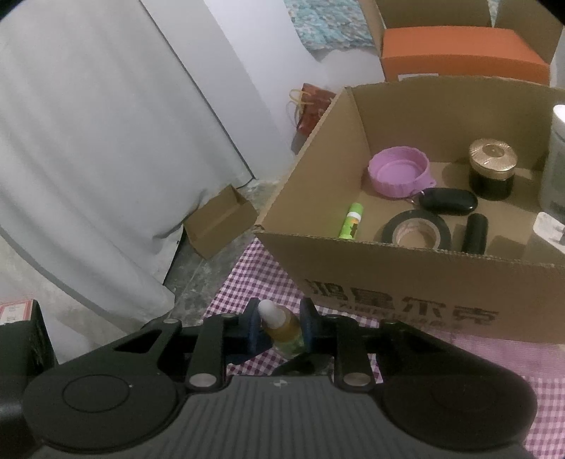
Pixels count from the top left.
<question>Compute the depth of the surface at (156, 135) in camera coordinates.</question>
<answer>The depth is 92.9 centimeters.</answer>
<question>Compute the depth of the surface at (220, 188) in camera coordinates.</question>
<answer>The depth is 125.5 centimeters.</answer>
<question>Compute the depth of the surface at (74, 192) in camera coordinates.</question>
<answer>The depth is 71.4 centimeters.</answer>
<question>Compute the depth of the surface at (467, 246) in camera coordinates.</question>
<answer>The depth is 17.9 centimeters.</answer>
